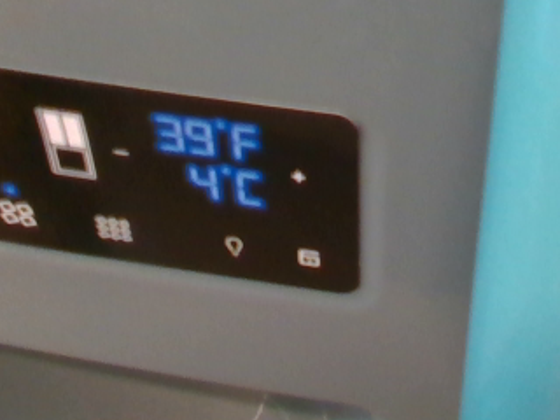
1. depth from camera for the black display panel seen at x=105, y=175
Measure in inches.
Approx. 6.7 in
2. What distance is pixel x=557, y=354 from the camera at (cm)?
Approx. 12.7 cm
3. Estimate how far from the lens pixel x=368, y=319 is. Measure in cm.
Approx. 17.3 cm
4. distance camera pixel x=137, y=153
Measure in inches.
Approx. 6.5 in
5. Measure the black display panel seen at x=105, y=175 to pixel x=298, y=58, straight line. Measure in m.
Approx. 0.040 m
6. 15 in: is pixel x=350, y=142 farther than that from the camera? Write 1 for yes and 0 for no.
0
